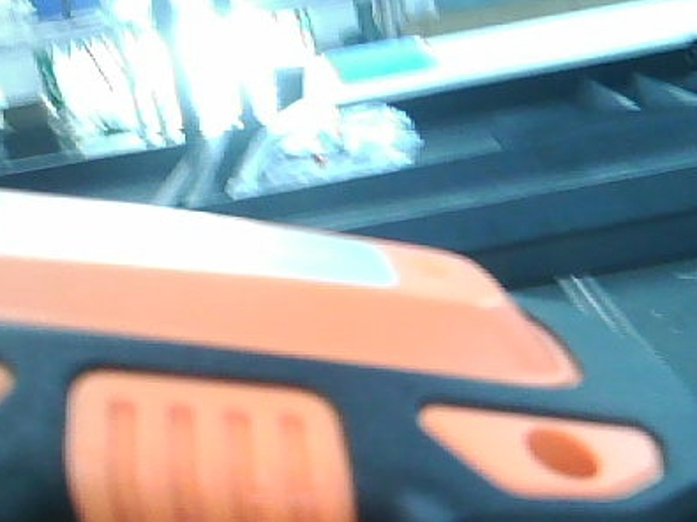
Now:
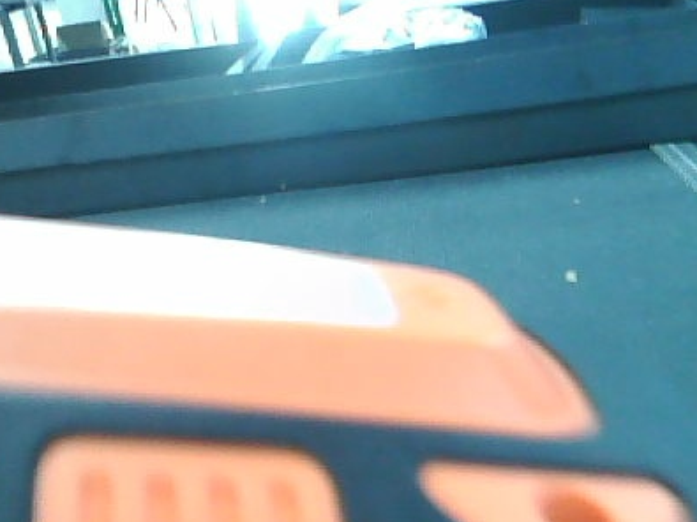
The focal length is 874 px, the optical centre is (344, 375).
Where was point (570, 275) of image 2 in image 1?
hidden
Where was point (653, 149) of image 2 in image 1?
[559, 282]
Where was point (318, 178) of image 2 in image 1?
hidden
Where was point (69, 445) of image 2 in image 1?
moved
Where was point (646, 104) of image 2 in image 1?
[550, 245]
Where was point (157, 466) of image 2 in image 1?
moved
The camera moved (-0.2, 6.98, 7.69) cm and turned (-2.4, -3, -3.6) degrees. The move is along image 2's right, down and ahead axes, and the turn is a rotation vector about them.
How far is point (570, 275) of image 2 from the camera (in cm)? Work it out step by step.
Match in image 1: hidden, so can't triangulate
Estimated depth ≈ 47.6 cm
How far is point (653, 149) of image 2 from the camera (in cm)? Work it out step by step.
Match in image 1: (559, 282)
Lens distortion: small
Corrected for the turn = (559, 282) rotated by (2.4, 3, 3.6) degrees = (616, 259)
Disparity in y = 259 − 149 = 110 px
Pixels from centre = 259 − 375 = -116 px
Depth = (focal length × move down − pixels from centre × move ahead) ÷ disparity = (874 × 6.98 − (-116) × 7.69) ÷ 110 = (6100.52 − (-892.04)) ÷ 110 = 6992.56 ÷ 110 = 63.6 cm
